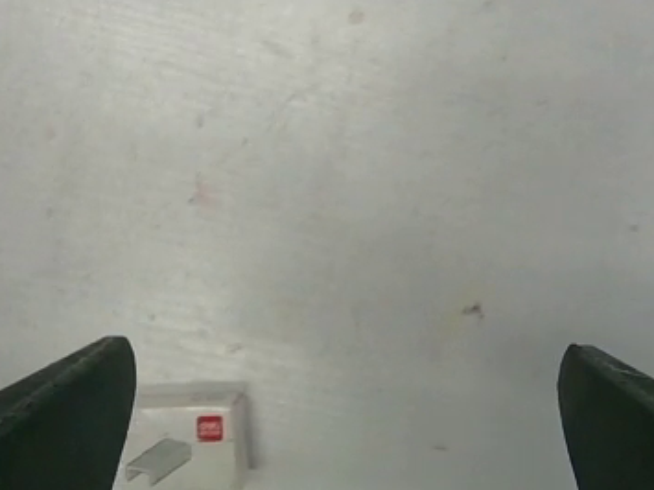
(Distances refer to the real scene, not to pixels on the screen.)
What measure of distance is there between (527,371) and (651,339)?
0.144ft

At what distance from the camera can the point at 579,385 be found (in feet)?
0.44

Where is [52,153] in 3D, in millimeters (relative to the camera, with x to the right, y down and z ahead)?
(-92, -31, 248)

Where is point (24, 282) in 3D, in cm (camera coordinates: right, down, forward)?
(-10.4, 1.3, 25.3)

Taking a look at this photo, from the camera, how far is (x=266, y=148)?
24.5cm

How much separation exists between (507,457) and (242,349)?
10.1 centimetres

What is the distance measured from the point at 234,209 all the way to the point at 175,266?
1.11 inches

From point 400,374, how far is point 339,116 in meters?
0.09

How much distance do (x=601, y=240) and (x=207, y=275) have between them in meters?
0.14

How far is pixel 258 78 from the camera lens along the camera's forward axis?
0.24 m

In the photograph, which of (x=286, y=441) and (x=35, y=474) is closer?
(x=35, y=474)

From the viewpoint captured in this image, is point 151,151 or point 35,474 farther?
point 151,151

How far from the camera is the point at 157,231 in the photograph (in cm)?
24.9

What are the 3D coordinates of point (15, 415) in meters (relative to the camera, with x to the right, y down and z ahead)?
(-0.043, 0.023, 0.100)

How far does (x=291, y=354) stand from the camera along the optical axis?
25.1cm

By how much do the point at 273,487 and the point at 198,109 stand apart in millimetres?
133

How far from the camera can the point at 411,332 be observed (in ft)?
0.81

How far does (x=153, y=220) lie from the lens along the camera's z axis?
0.25 metres

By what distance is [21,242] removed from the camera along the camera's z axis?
251 mm

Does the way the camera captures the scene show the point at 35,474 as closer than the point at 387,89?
Yes

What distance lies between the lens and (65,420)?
11.5 cm
